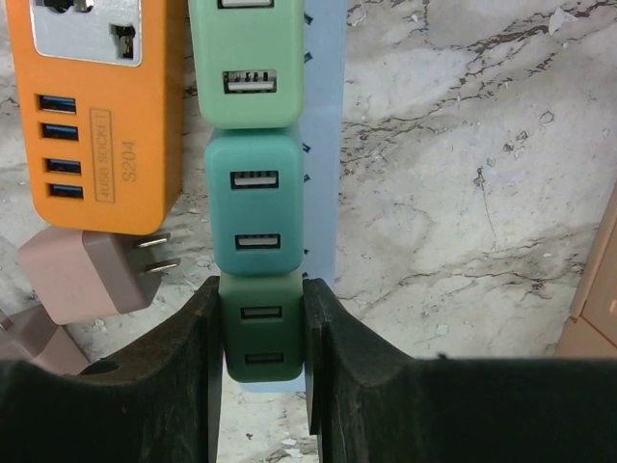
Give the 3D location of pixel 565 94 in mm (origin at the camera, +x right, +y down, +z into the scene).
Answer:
(106, -57, 178)

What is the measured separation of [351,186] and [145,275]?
3.88 inches

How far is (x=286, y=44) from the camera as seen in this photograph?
0.092 meters

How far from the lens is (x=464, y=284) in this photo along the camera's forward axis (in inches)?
8.48

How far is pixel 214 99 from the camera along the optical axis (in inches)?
3.79

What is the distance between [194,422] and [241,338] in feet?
0.173

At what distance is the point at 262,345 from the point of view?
0.423ft

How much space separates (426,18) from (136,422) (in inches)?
6.50

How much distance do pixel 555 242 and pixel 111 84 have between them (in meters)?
0.207

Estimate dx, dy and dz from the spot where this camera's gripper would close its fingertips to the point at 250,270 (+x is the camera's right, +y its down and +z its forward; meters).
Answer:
(-0.002, -0.008, -0.031)

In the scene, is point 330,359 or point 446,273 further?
point 446,273

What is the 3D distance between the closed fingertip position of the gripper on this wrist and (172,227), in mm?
66

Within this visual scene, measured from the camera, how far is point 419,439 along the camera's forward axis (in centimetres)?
3.5

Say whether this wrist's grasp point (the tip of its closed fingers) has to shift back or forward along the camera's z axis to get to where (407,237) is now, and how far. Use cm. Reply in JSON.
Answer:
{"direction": "forward", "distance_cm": 5.3}

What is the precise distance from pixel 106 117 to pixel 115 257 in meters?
0.056

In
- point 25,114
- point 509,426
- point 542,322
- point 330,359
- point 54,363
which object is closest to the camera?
point 509,426

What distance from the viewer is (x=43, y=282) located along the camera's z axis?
166 millimetres

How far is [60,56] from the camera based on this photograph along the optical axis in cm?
12.7

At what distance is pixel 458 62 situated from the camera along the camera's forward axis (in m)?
0.168

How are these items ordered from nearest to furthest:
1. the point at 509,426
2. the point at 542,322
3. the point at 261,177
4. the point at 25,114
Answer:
the point at 509,426 → the point at 261,177 → the point at 25,114 → the point at 542,322

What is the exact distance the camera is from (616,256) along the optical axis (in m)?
0.200

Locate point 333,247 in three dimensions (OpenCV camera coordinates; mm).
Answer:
(9, 6, 167)

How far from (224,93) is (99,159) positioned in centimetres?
7.1

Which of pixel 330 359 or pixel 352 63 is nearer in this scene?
pixel 330 359

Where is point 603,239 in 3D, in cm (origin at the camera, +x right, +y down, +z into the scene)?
(14.1, 0.4, 20.5)

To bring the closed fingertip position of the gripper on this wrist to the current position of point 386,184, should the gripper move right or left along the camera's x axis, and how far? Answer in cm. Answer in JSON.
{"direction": "right", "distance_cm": 4.9}

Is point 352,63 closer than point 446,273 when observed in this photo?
Yes
